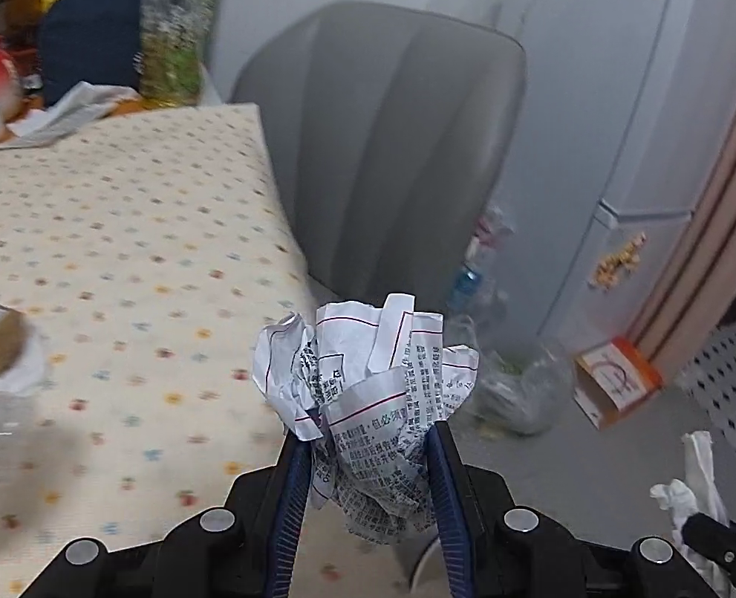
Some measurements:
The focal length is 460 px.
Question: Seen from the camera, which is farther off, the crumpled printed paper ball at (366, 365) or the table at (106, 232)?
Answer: The table.

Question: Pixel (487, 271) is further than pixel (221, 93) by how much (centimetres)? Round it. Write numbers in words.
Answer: Twenty centimetres.

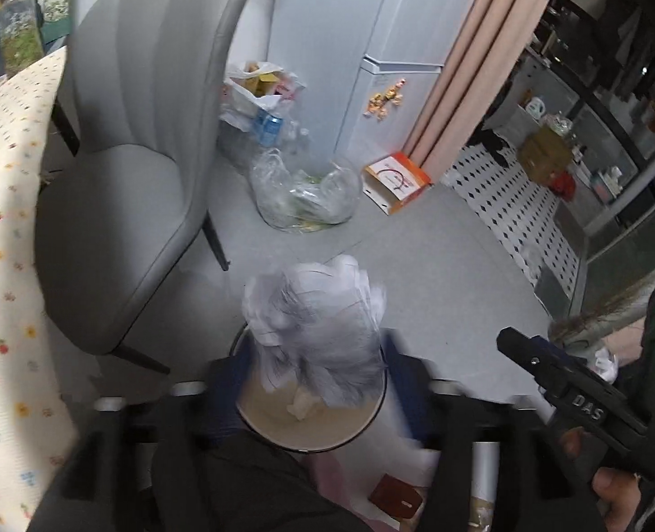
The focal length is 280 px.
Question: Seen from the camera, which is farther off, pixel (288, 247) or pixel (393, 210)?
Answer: Pixel (393, 210).

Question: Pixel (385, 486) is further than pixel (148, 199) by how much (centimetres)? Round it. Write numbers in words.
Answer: Nineteen centimetres.

